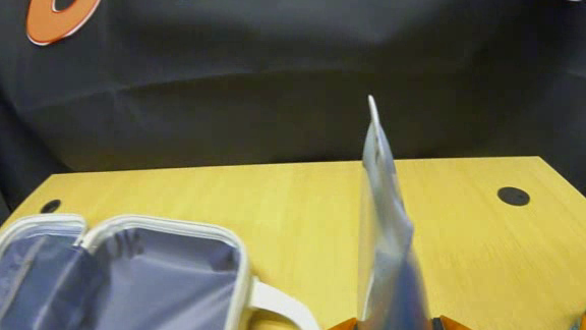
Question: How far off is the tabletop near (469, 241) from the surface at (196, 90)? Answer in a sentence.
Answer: The distance from the surface at (196, 90) to the tabletop near (469, 241) is 48.4 cm.

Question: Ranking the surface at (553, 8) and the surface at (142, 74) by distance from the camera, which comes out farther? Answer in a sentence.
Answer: Comparing the surface at (553, 8) with the surface at (142, 74), the object at greater depth is the surface at (142, 74).

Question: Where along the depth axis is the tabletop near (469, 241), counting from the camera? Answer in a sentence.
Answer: The camera sees the tabletop near (469, 241) at a depth of 32.5 cm.

